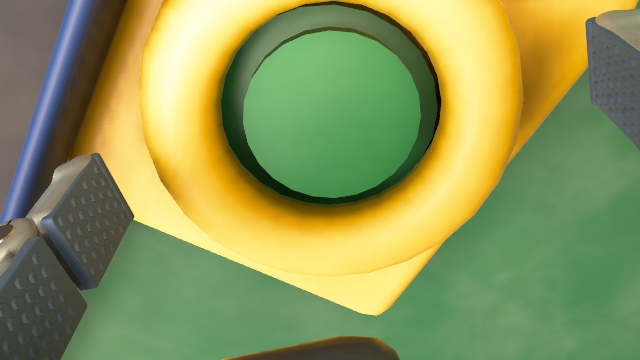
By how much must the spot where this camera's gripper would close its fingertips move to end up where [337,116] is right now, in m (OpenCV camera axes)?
(0.000, -0.003, 0.000)

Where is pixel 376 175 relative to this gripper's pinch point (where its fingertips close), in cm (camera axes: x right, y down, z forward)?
(1.2, 1.4, 1.1)

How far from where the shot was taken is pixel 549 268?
289 mm

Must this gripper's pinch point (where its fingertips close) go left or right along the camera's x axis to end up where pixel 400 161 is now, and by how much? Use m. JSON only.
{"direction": "right", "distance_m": 0.019}

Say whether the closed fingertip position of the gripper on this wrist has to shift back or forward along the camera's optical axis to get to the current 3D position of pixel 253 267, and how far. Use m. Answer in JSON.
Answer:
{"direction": "forward", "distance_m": 0.063}

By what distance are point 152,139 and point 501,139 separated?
0.329 ft

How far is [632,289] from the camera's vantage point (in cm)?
29.5

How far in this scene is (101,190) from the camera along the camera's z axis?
0.172m

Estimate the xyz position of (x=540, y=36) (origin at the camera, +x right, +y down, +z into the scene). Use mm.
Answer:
(67, -44, 183)

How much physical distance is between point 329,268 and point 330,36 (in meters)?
0.073

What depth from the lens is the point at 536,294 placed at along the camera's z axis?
0.298 metres

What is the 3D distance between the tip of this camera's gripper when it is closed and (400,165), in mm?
25

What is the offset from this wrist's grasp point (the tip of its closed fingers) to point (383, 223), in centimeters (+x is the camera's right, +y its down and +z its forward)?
(1.5, 2.9, 1.6)

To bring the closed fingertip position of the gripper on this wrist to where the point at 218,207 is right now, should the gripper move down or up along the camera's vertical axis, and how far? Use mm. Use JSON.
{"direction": "down", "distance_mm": 24}

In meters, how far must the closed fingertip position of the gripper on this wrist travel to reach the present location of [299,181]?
0.022

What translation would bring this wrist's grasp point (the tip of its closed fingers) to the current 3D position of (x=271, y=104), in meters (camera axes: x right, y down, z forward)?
(-0.019, -0.006, -0.002)

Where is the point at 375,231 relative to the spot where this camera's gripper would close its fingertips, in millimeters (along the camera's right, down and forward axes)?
(12, 31, 16)

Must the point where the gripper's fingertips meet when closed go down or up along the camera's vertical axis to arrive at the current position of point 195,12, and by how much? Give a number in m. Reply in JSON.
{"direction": "up", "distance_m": 0.028}

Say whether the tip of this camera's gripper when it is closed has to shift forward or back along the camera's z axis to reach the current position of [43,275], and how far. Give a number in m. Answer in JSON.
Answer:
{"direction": "back", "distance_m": 0.031}

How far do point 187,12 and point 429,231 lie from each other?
0.312ft
